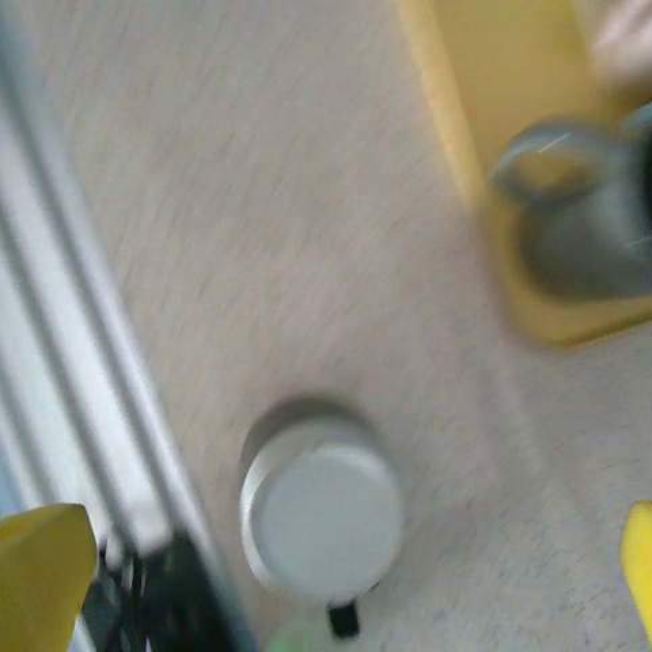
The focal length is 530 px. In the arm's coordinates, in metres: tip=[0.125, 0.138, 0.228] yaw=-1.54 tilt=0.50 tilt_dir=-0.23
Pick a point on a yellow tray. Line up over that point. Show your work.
Yellow tray: pixel (501, 61)
Where the gripper would land: (307, 416)
Error right in the image ~ 0.130 m
Error up in the image ~ 0.212 m
Image right, in the arm's axes = (cos(yaw), sin(yaw)) = (cos(-1.54), sin(-1.54)) = (0.031, -1.000)
Image up, in the arm's axes = (-sin(yaw), cos(yaw)) = (1.000, 0.031)
Move = error right * image right + error up * image up = 0.130 * (0.031, -1.000) + 0.212 * (1.000, 0.031) = (0.216, -0.123) m
Goal = tip + move = (0.125, 0.138) + (0.216, -0.123) = (0.341, 0.015) m
Length of the move = sqrt(0.216**2 + (-0.123)**2) = 0.249 m
Already lined up (within 0.02 m)? 0.249 >= 0.02, so no
